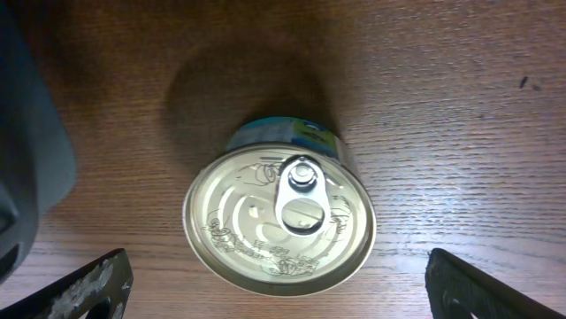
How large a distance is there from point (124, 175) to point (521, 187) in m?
0.196

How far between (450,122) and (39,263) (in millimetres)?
255

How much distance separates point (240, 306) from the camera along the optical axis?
7.36 inches

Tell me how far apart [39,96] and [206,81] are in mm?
78

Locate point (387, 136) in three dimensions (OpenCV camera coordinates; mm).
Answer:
(48, -10, 129)

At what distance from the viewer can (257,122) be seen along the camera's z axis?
12.3 centimetres

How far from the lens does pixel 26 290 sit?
7.87 inches

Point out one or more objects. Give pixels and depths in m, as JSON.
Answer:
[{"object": "tin can", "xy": [279, 221], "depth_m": 0.113}, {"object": "basket wall", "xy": [31, 151], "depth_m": 0.124}]

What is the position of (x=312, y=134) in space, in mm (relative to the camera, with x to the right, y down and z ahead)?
(13, -9, 112)

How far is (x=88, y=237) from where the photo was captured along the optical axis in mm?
172

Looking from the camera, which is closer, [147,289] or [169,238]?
[169,238]

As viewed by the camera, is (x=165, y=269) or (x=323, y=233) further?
(x=165, y=269)

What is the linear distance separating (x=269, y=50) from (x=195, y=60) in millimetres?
32

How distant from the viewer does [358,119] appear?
4.97 inches

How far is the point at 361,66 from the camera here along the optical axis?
117mm

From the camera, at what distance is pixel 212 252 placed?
123mm

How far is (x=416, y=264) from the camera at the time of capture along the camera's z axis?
0.159 meters

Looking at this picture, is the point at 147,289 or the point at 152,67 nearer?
the point at 152,67
